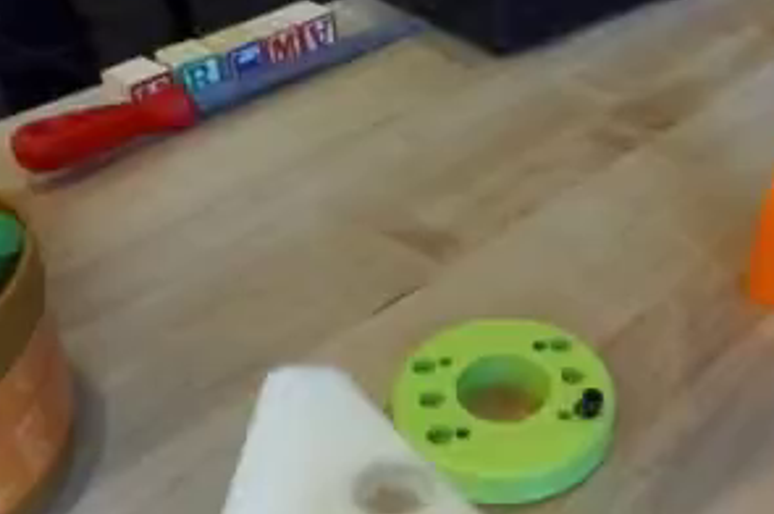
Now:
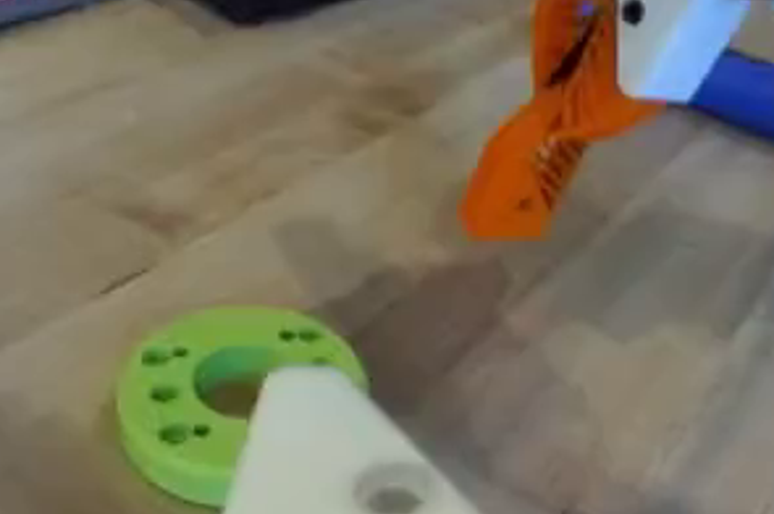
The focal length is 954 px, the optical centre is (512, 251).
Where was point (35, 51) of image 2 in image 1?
[324, 97]
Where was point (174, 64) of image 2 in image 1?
[440, 99]
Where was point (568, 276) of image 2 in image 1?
out of view
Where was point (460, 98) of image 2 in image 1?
[709, 109]
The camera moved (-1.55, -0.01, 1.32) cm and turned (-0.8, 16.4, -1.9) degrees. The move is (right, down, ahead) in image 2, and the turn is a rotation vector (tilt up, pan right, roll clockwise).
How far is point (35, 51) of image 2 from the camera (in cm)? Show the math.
In image 1: (324, 97)
Lens distortion: small
Without the rotation = (324, 97) rotated by (0.8, -16.4, 1.9) degrees = (20, 54)
Parallax in x = 20 − 35 = -15 px
Pixels from centre = 20 − 512 = -492 px
Depth = (focal length × move right − pixels from centre × move ahead) ÷ parallax = (954 × (-1.55) − (-492) × 1.32) ÷ (-15) = (-1478.7 − (-649.44)) ÷ (-15) = -829.26 ÷ (-15) = 55.3 cm
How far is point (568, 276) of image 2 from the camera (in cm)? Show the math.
In image 1: out of view, so can't triangulate
Depth by eye ≈ 47.4 cm
